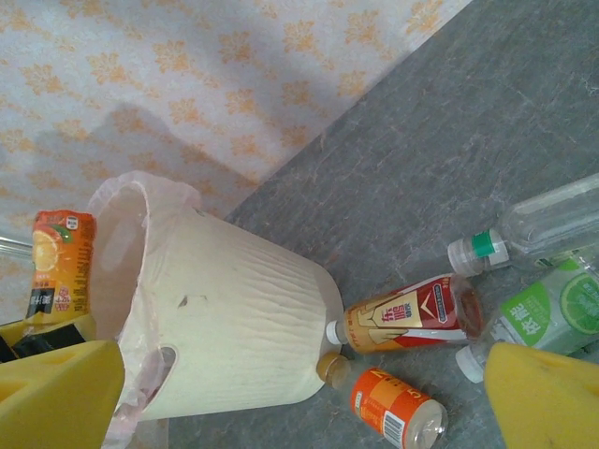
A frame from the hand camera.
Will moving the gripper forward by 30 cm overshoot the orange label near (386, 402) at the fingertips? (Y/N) Y
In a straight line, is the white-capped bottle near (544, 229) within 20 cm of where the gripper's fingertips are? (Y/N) N
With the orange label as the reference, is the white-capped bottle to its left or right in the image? right
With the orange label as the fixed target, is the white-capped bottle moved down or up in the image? down
